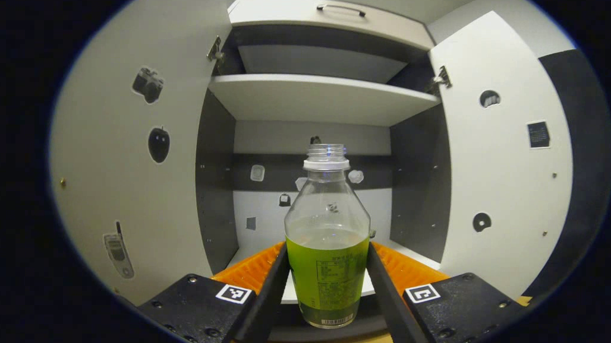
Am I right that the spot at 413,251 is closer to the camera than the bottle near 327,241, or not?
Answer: nope
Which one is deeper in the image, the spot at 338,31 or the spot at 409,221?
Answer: spot at 409,221
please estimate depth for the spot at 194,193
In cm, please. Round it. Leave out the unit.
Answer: 24
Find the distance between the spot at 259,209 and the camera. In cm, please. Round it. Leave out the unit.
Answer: 51
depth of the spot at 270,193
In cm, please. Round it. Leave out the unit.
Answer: 51
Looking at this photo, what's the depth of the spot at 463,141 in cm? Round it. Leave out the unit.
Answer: 25
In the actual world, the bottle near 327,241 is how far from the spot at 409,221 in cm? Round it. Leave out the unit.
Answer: 46
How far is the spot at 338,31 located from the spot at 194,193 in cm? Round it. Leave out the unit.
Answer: 43
